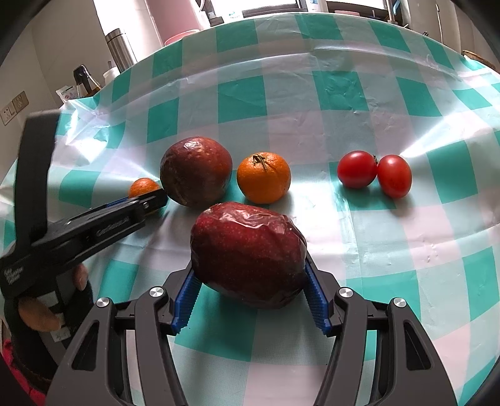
What's the actual width across the large dark red fruit at [247, 251]?
A) 5.9 centimeters B) 11.3 centimeters C) 1.6 centimeters D) 3.1 centimeters
Answer: A)
Is the red tomato at [356, 169] nearer to the camera than the large dark red fruit at [247, 251], or the other way round?
A) the large dark red fruit B) the red tomato
Answer: A)
